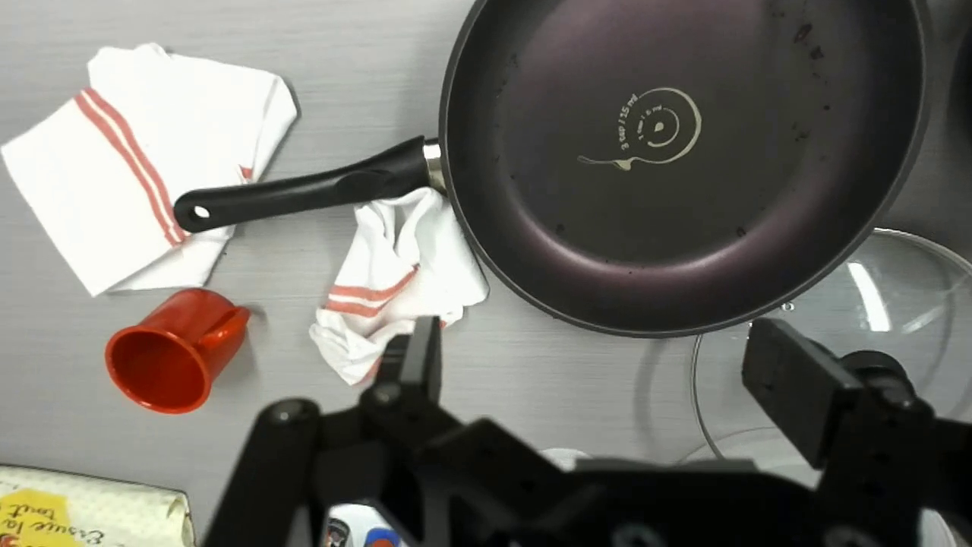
true width of the red mug: 0.076 metres
depth of the red mug: 0.472 metres
